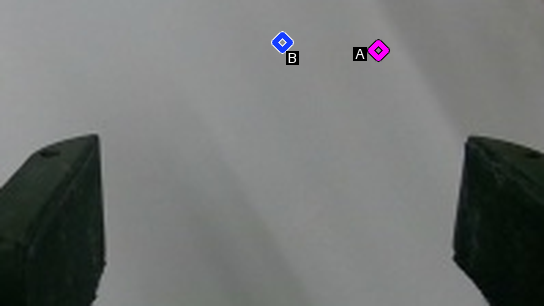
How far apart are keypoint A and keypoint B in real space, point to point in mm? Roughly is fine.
30 mm.
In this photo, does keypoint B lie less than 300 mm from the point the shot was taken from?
Yes.
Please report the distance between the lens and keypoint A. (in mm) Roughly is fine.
184 mm.
